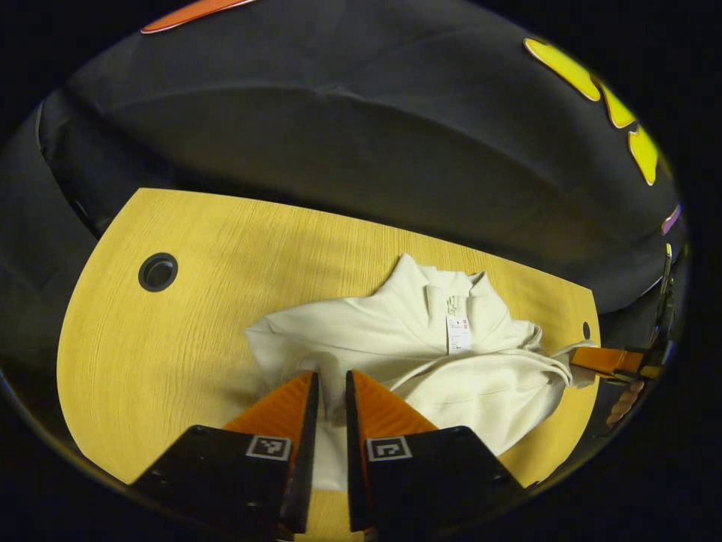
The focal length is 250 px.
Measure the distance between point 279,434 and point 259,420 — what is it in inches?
0.58

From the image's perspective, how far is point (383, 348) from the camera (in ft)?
0.78

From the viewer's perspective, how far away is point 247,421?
0.235 feet

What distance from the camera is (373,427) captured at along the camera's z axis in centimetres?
7.6

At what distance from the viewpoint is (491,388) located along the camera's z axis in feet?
0.75

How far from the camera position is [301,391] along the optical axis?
107 millimetres

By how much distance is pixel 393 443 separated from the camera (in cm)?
5.9

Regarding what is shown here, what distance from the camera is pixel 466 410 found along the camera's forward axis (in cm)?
21.2

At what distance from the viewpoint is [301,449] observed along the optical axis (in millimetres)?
58

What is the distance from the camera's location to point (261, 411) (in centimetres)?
8.2

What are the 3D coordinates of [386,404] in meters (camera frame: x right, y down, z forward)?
(0.013, 0.070, 0.095)

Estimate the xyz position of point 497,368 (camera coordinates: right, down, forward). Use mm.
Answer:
(169, 131, 236)

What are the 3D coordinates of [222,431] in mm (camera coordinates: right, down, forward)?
(-48, 65, 56)
